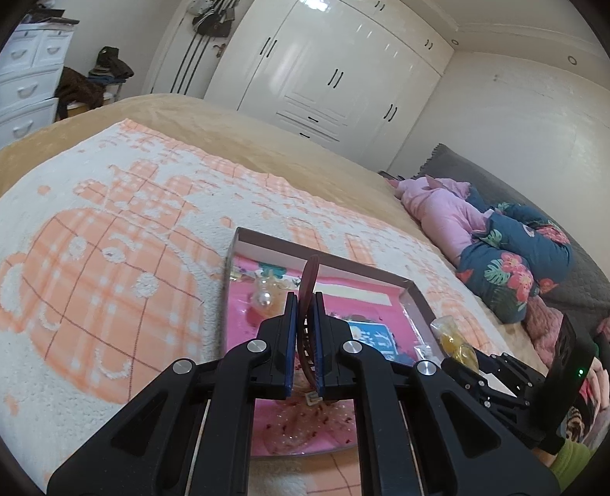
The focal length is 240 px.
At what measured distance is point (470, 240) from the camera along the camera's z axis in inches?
30.02

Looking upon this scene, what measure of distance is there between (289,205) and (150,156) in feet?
0.944

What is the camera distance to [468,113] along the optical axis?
1.766m

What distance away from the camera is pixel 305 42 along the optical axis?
176.8 cm

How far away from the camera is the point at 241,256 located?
27.4 cm

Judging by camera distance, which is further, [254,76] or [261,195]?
[254,76]

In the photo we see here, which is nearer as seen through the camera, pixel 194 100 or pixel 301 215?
pixel 301 215

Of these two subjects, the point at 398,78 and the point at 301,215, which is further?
the point at 398,78

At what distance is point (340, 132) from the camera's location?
246.6 centimetres

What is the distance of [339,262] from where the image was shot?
32.1 cm

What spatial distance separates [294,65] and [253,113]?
68.6cm

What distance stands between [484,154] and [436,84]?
137.3 cm

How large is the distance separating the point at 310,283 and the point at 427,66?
3325mm

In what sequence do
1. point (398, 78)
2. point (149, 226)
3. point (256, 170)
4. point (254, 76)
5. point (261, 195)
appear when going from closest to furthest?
point (149, 226) → point (261, 195) → point (256, 170) → point (254, 76) → point (398, 78)

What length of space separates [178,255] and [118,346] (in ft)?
0.394

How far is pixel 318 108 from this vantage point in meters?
2.257

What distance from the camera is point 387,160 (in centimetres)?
277.5

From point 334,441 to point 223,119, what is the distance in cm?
110.9

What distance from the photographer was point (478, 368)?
0.593 feet

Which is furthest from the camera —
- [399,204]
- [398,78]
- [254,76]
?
[398,78]

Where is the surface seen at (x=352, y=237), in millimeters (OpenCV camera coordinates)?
(93, -21, 465)

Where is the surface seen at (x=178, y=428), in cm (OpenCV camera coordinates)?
(-3.3, 4.7, 4.2)

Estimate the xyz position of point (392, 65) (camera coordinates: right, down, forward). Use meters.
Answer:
(1.010, -2.087, 2.016)
